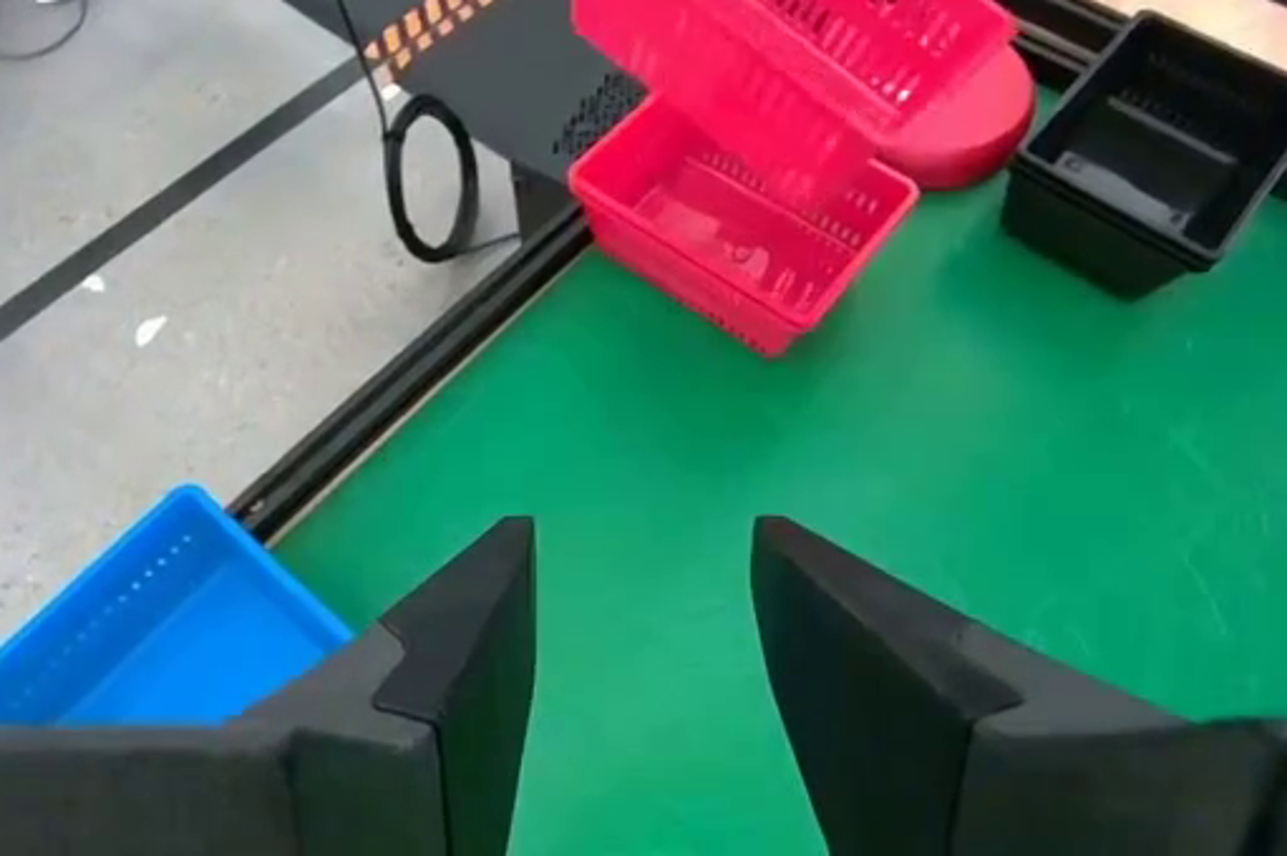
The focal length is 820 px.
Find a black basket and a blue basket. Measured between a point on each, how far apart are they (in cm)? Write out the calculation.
Black basket: at (1149, 167), depth: about 48.5 cm
Blue basket: at (187, 628), depth: about 38.1 cm
Offset in the image plane: about 58.3 cm
Depth offset = 48.5 - 38.1 = 10.4 cm
Total distance = sqrt(offset in the image plane^2 + depth offset^2) = sqrt(58.3^2 + 10.4^2) = 59.2 cm
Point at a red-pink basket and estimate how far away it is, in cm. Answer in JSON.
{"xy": [761, 242], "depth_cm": 47.7}
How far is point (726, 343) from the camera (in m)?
0.46
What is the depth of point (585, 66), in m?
1.68
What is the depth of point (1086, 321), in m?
0.46
